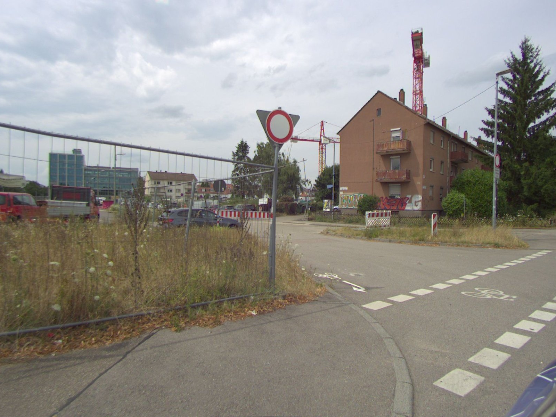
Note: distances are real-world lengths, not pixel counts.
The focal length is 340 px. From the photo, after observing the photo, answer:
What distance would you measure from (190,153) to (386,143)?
33.5 meters

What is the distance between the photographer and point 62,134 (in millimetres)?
3230

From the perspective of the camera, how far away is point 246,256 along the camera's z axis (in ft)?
23.4

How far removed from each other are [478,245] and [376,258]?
5865 millimetres

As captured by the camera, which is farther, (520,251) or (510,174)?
(510,174)

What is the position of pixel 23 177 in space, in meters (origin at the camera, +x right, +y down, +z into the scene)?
(-2.30, -0.27, 3.06)

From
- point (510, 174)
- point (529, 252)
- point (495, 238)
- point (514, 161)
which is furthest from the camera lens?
point (510, 174)

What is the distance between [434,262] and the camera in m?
9.60

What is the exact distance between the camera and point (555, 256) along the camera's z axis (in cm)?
1107

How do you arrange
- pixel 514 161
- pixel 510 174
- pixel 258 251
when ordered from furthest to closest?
1. pixel 510 174
2. pixel 514 161
3. pixel 258 251

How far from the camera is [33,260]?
11.1ft

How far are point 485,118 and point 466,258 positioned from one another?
34582mm

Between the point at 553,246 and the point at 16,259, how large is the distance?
54.3ft

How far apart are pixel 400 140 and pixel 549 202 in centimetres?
1644

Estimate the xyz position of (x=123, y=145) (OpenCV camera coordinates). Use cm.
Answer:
(-162, -64, 359)

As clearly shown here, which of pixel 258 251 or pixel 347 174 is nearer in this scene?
pixel 258 251

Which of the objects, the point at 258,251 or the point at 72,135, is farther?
the point at 258,251

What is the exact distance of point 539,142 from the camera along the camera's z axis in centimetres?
3499

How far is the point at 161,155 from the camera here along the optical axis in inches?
153

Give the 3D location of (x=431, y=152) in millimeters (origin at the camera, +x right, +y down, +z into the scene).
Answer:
(15315, -5410, 34761)

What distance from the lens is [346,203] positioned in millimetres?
39144

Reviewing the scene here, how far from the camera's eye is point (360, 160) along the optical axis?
125 feet

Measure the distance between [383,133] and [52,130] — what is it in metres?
36.2
